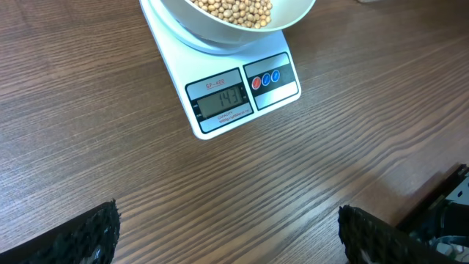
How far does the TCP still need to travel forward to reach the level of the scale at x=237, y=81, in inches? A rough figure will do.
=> 8 inches.
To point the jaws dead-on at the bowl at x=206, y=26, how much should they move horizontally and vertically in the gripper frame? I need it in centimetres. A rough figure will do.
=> Left 2 centimetres / up 7 centimetres.
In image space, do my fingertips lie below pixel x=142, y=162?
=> Yes.
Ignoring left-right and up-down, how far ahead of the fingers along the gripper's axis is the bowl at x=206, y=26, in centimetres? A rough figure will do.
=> 14 centimetres.
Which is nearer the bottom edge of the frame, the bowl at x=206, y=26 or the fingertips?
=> The fingertips.
